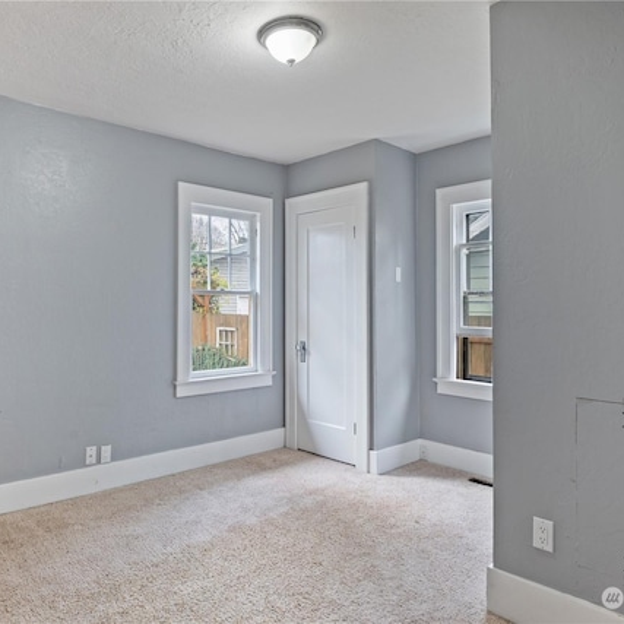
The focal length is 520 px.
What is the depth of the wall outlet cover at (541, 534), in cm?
204.9
